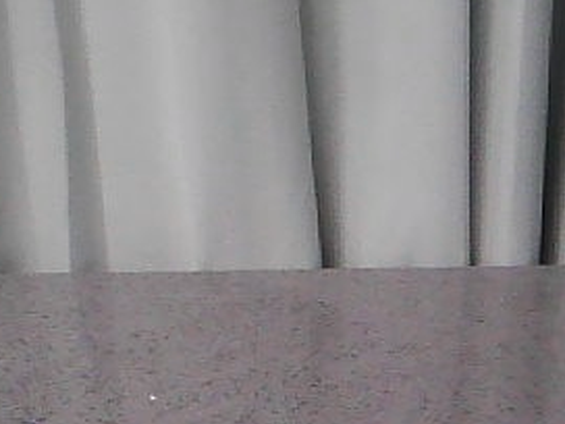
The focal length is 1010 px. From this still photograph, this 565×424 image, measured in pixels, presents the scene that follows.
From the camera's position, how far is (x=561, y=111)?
2.374ft

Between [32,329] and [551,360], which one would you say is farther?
[32,329]

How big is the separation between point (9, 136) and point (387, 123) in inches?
10.64

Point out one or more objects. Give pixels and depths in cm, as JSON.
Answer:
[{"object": "grey curtain", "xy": [262, 36], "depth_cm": 69.8}]

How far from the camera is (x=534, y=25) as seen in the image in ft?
2.24

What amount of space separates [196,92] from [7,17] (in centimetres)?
14.0

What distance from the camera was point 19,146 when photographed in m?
0.75

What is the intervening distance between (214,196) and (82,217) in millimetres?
108

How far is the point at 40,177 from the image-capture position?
0.75m

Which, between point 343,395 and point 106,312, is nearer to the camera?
point 343,395

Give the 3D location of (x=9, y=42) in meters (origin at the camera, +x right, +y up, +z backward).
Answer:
(-0.189, 0.116, -0.727)

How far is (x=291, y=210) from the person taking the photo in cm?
73.8

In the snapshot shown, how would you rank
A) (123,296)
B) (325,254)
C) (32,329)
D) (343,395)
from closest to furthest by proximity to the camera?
(343,395) → (32,329) → (123,296) → (325,254)

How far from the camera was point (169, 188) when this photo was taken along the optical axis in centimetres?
75.2

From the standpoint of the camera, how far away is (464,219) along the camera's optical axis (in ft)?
2.42

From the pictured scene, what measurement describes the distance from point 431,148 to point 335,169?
7.2cm

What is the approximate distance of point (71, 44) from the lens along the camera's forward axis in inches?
29.01

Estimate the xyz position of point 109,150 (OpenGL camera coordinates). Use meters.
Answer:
(-0.127, 0.044, -0.754)
